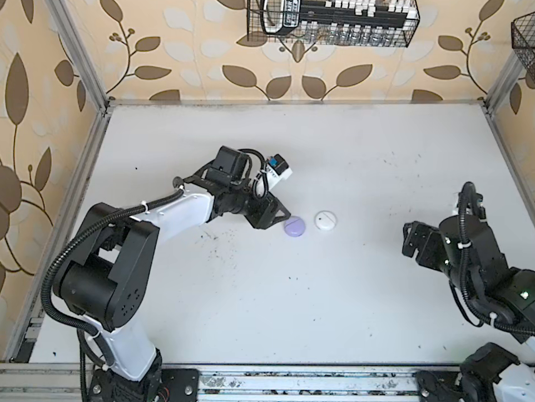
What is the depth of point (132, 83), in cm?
120.9
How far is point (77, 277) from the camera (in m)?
0.488
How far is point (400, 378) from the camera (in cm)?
77.6
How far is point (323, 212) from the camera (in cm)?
97.5
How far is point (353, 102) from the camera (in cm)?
123.8
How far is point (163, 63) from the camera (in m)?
1.152
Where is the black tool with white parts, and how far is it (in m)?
(284, 8), 0.847 m
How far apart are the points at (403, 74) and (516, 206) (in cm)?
45.3
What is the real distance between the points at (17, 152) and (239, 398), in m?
0.670
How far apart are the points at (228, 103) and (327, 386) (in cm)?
77.5
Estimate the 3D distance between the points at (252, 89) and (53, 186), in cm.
59.2
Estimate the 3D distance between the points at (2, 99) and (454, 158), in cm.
108.1
